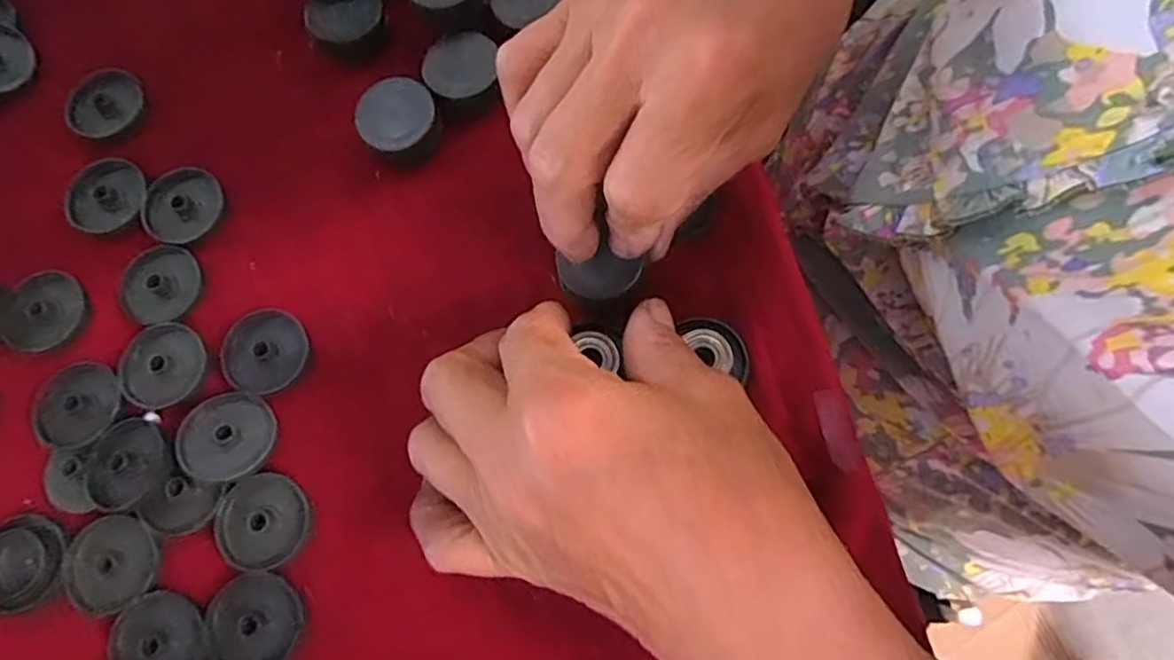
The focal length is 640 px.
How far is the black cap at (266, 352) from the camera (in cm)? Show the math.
Edges: (221, 350), (312, 350)
Physical span ≈ 3.5 cm
Apparent span = 312 − 221 = 91 px
Depth = focal length × physical span / apparent span = 640 × 3.5 / 91 = 24.6 cm
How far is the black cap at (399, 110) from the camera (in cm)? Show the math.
Edges: (354, 114), (436, 114)
Physical span ≈ 3.4 cm
Apparent span = 436 − 354 = 82 px
Depth = focal length × physical span / apparent span = 640 × 3.4 / 82 = 26.5 cm
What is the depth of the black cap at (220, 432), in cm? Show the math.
Edges: (175, 437), (278, 437)
Physical span ≈ 3.8 cm
Apparent span = 278 − 175 = 103 px
Depth = focal length × physical span / apparent span = 640 × 3.8 / 103 = 23.6 cm
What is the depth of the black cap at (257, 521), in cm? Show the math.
Edges: (213, 521), (312, 521)
Physical span ≈ 3.6 cm
Apparent span = 312 − 213 = 99 px
Depth = focal length × physical span / apparent span = 640 × 3.6 / 99 = 23.3 cm
